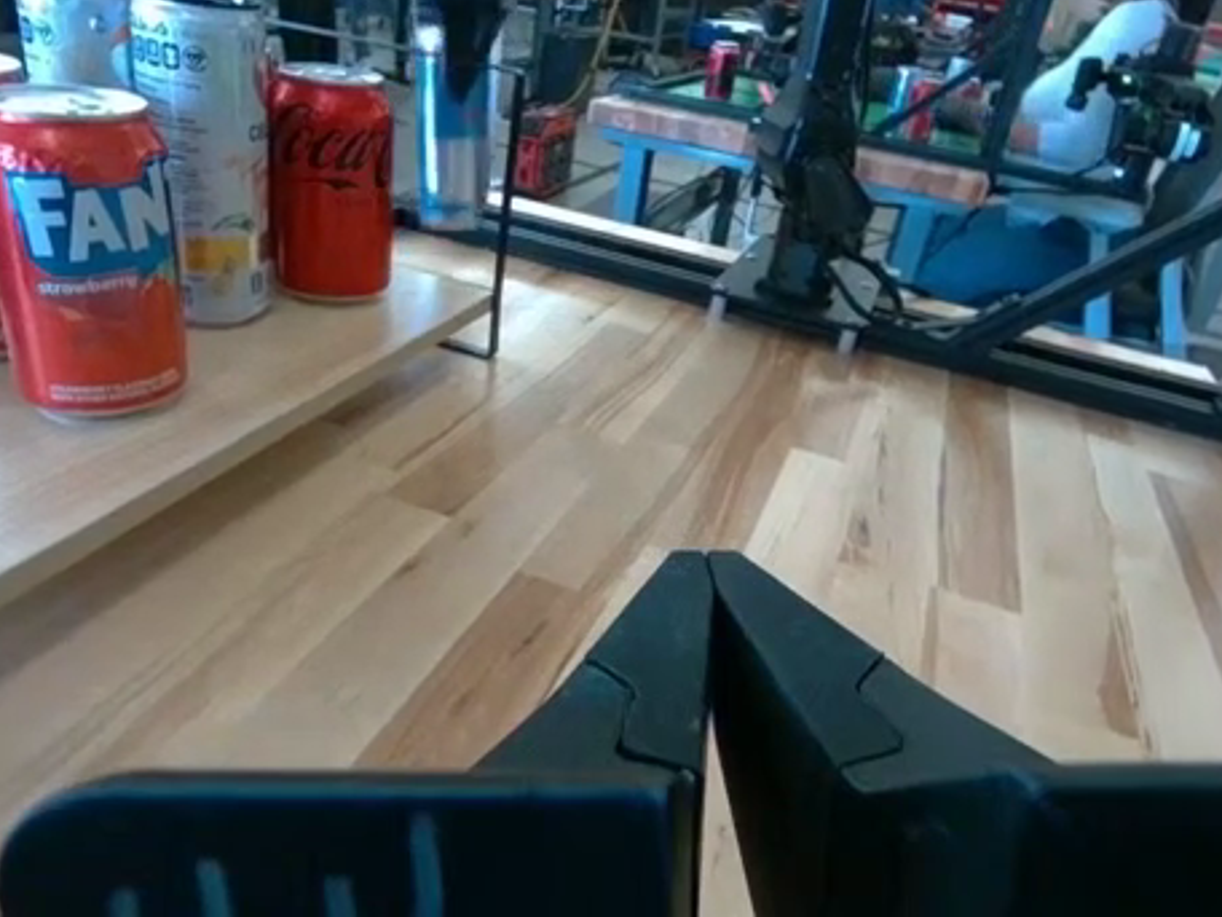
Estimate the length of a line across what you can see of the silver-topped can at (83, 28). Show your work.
Real size ≈ 4.7 cm
Opposite edges: (20, 28), (127, 28)
Size in the image = 127 - 20 = 107 px
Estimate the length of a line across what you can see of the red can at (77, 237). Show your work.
Real size ≈ 12.1 cm
Opposite edges: (61, 88), (97, 413)
Size in the image = sqrt((97 - 61)^2 + (413 - 88)^2) = 327 px
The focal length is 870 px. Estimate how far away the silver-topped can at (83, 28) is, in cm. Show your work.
Depth = focal length * real size / size in the image = 870 * 4.7 / 107 = 38.2 cm
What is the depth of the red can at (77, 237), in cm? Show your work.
Depth = focal length * real size / size in the image = 870 * 12.1 / 327 = 32.2 cm
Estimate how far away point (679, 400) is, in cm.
56.3
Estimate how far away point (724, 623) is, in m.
0.086
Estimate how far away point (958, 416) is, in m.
0.610
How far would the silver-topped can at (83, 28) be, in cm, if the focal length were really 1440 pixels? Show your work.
Depth = focal length * real size / size in the image = 1440 * 4.7 / 107 = 63.3 cm
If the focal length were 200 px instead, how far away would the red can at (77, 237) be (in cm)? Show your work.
Depth = focal length * real size / size in the image = 200 * 12.1 / 327 = 7.4 cm
